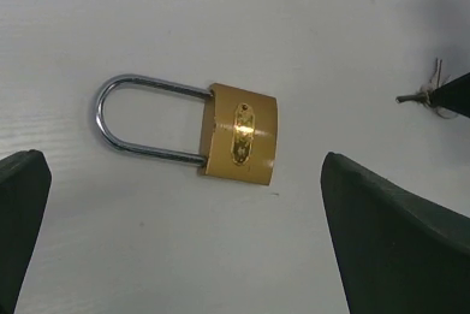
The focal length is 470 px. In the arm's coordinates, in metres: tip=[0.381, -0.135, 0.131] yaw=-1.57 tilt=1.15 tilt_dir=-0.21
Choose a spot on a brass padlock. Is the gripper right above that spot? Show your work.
Brass padlock: pixel (238, 134)
Going straight down, the gripper lands at: (97, 179)
Offset right in the picture ~ 0.079 m
Offset up in the picture ~ 0.029 m
Picture right, in the arm's axes = (cos(yaw), sin(yaw)) = (cos(-1.57), sin(-1.57)) = (0.001, -1.000)
Picture up, in the arm's axes = (-sin(yaw), cos(yaw)) = (1.000, 0.001)
Move = offset right * picture right + offset up * picture up = 0.079 * (0.001, -1.000) + 0.029 * (1.000, 0.001) = (0.029, -0.079) m
New position = tip + move = (0.381, -0.135) + (0.029, -0.079) = (0.410, -0.214) m
Distance to move = sqrt(0.029**2 + (-0.079)**2) = 0.084 m
Lined up (within 0.02 m)? 0.084 >= 0.02, so no
